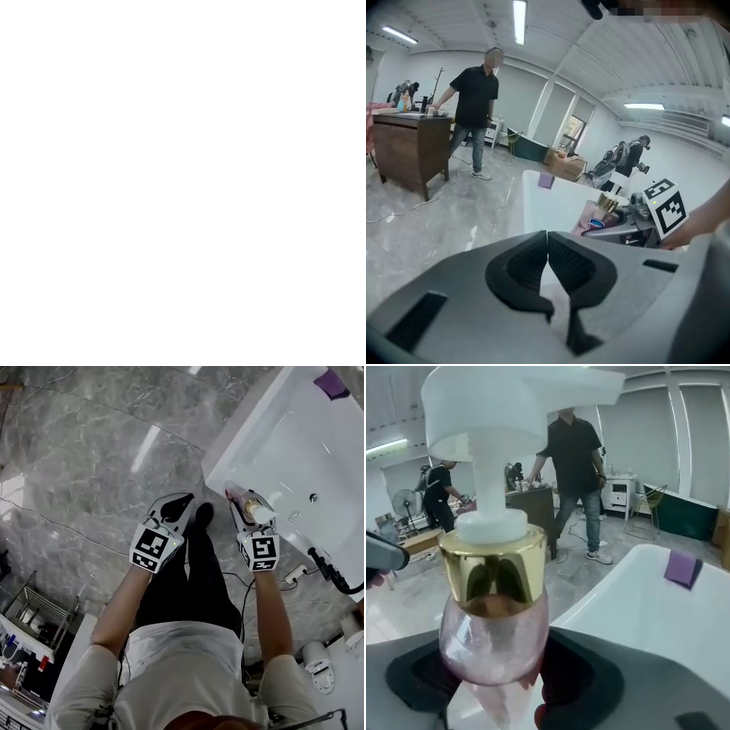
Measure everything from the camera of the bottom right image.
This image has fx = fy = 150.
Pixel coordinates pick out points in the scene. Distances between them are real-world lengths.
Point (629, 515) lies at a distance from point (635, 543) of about 1.27 m.
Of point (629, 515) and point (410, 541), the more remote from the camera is point (629, 515).
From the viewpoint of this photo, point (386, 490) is 2.52 m away.
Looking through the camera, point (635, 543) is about 1.94 m away.
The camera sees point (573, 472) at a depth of 1.32 m.
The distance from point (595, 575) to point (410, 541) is 2.19 m.
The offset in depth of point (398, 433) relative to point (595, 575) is 0.23 m.
